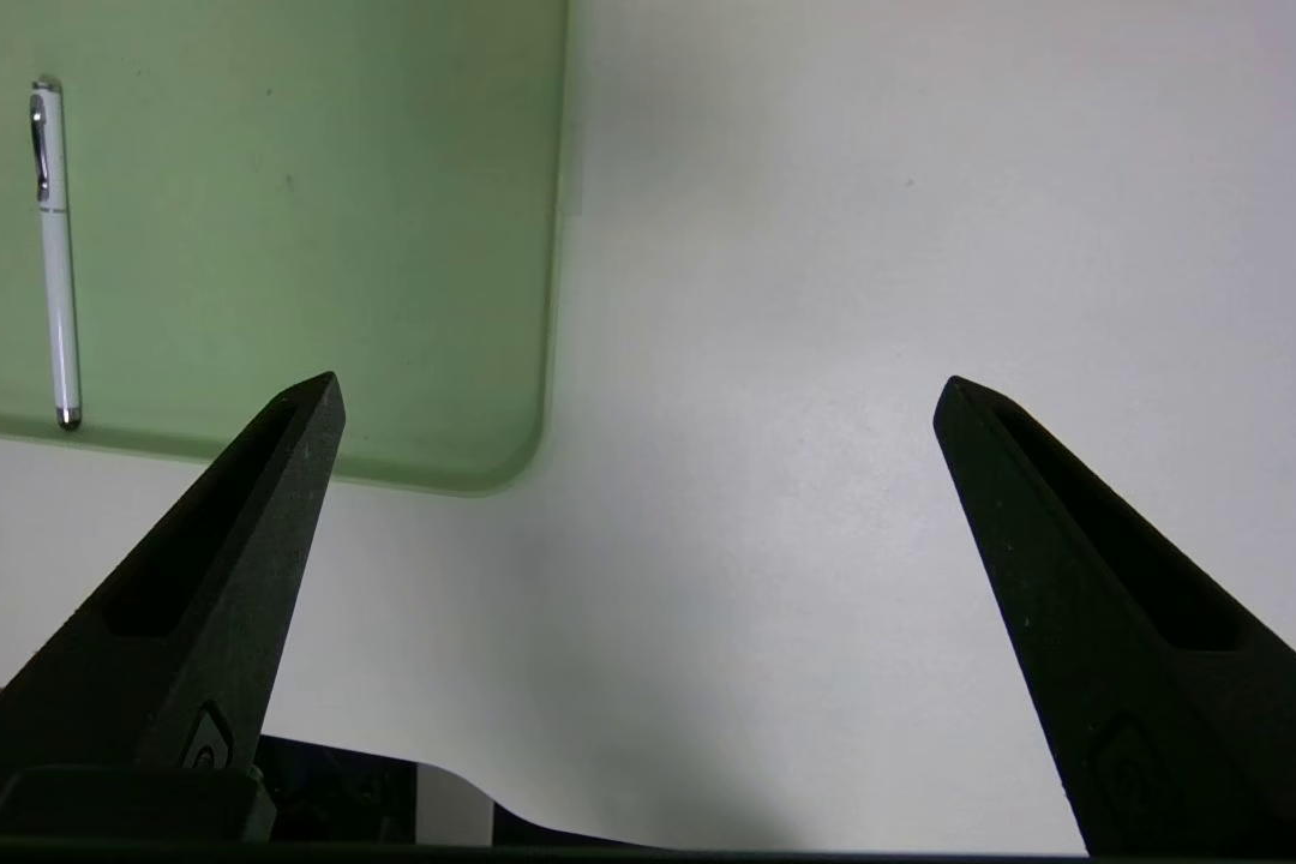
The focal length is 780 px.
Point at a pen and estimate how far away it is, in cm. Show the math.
Pixel: (55, 265)
Edges: (44, 78), (66, 430)
Apparent size = sqrt((66 - 44)**2 + (430 - 78)**2) = 353 px
Physical size ~ 14.0 cm
Distance from the camera = focal length * physical size / apparent size = 780 * 14.0 / 353 = 30.9 cm
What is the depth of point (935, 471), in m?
0.29
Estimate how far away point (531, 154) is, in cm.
28.8
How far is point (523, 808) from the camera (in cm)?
35.5
